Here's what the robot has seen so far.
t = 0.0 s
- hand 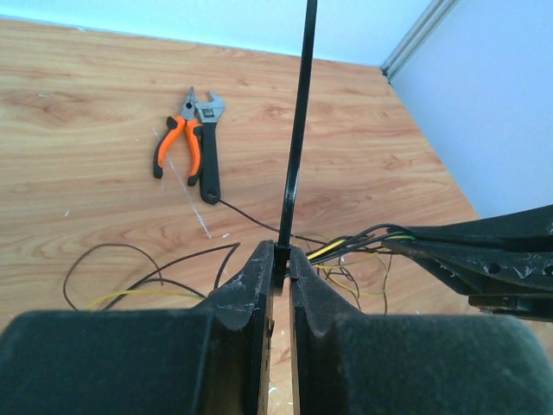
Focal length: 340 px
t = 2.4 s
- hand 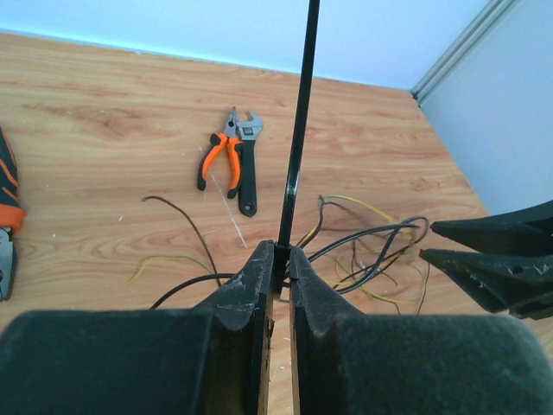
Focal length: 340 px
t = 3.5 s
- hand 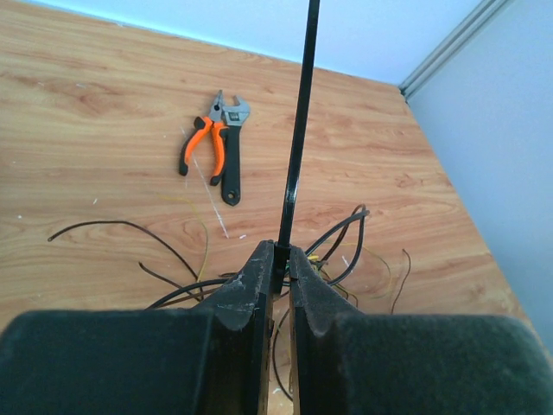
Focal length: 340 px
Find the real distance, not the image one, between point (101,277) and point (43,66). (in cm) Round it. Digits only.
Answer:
27
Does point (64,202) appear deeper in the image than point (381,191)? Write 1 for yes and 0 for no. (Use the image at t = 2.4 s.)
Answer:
0
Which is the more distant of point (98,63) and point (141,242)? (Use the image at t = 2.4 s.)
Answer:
point (98,63)
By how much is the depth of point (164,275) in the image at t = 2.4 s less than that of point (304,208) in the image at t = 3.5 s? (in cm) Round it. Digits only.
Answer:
12
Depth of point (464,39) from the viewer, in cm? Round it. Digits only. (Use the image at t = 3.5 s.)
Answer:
75
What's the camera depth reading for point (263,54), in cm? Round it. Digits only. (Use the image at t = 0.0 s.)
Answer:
63
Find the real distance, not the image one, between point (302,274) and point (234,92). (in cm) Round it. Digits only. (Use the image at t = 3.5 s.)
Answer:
48
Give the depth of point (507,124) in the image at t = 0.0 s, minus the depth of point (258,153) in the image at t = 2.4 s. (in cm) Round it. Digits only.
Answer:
14
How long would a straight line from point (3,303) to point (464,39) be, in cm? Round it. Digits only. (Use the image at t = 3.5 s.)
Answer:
92
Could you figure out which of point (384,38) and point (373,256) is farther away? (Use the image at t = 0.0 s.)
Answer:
point (384,38)
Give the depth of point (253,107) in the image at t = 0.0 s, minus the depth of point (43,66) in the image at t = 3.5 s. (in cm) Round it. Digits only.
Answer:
15
